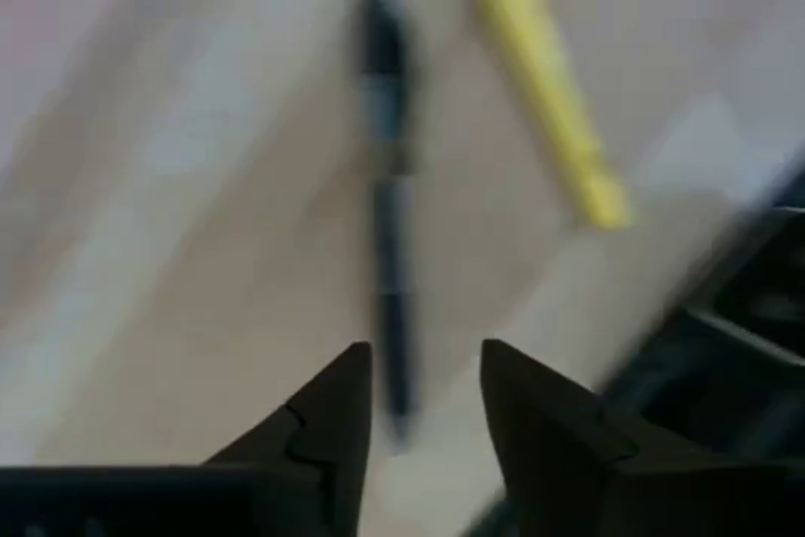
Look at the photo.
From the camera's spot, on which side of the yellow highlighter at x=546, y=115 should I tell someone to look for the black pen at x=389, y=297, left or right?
left
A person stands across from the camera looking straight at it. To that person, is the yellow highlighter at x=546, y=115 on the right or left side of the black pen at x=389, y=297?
left
